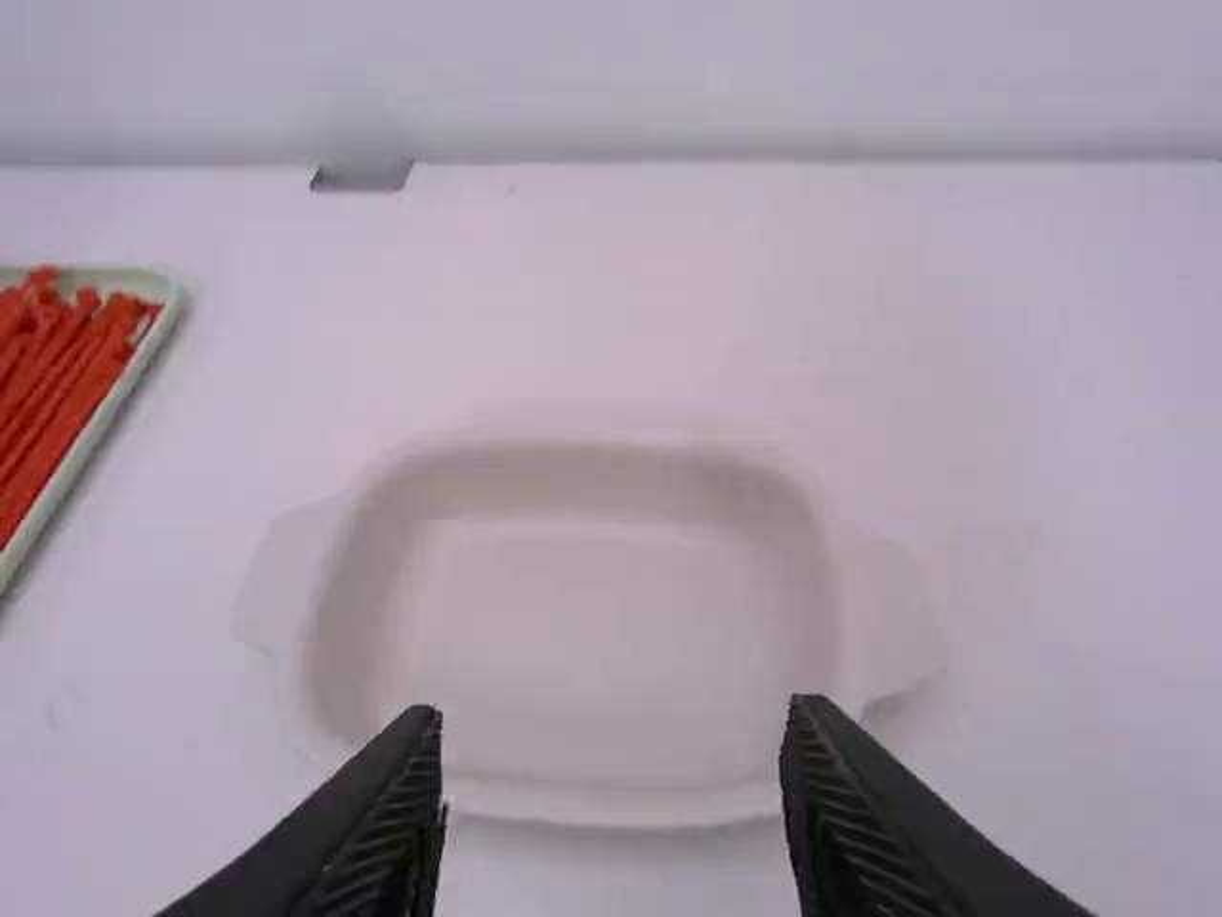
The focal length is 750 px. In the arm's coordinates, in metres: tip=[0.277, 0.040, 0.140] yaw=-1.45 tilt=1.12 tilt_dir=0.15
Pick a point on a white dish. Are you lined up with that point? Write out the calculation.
White dish: at (573, 469)
Going straight down, the gripper lands: below the image
Error right in the image: about -0.026 m
Error up in the image: about 0.159 m
Image right, in the arm's axes = (cos(yaw), sin(yaw)) = (cos(-1.45), sin(-1.45)) = (0.121, -0.993)
Image up, in the arm's axes = (-sin(yaw), cos(yaw)) = (0.993, 0.121)
Move = error right * image right + error up * image up = -0.026 * (0.121, -0.993) + 0.159 * (0.993, 0.121) = (0.155, 0.045) m
New position = tip + move = (0.277, 0.040) + (0.155, 0.045) = (0.432, 0.085) m
Distance to move = sqrt(0.155^2 + 0.045^2) = 0.161 m
Lined up (within 0.02 m)? 0.161 >= 0.02, so no
